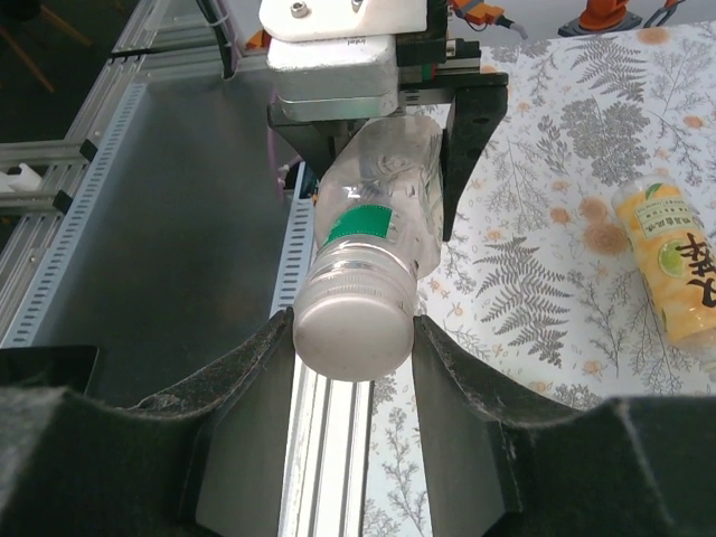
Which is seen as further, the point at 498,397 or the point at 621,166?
the point at 621,166

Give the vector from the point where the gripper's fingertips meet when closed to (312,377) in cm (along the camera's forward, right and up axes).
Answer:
(33.7, -5.1, -10.3)

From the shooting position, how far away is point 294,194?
2.039ft

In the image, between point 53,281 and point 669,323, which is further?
point 53,281

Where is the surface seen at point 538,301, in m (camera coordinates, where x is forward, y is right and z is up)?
(0.479, 0.195, -0.038)

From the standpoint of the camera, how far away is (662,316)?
0.41 metres

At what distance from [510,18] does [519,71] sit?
13.2 cm

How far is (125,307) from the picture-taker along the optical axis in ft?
1.91

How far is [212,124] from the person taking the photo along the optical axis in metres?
0.73

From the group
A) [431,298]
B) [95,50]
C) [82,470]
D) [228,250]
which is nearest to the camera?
[82,470]

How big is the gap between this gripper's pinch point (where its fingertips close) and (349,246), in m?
0.03

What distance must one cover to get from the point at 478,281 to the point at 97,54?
2587 millimetres

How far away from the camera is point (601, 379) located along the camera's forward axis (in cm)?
42.8

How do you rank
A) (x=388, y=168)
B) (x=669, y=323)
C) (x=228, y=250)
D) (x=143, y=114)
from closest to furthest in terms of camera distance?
(x=388, y=168), (x=669, y=323), (x=228, y=250), (x=143, y=114)

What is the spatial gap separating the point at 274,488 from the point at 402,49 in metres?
0.13

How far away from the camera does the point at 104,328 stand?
57.3 cm

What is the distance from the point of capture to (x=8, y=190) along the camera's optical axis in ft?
2.37

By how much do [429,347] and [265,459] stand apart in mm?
49

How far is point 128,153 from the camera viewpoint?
2.425 feet

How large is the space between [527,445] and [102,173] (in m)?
0.83

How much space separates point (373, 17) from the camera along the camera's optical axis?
0.436 ft

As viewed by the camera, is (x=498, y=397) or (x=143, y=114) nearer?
(x=498, y=397)

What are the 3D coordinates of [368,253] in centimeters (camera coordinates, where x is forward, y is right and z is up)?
(15.0, 0.3, 0.5)

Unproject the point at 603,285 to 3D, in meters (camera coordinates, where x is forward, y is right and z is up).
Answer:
(0.473, 0.263, -0.021)

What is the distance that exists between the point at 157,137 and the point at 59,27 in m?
2.33

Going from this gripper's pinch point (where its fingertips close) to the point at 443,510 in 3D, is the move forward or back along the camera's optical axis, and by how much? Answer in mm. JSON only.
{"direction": "back", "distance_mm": 52}

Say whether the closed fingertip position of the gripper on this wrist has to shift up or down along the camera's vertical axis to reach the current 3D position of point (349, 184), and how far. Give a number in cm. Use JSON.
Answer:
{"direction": "up", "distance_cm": 5.6}
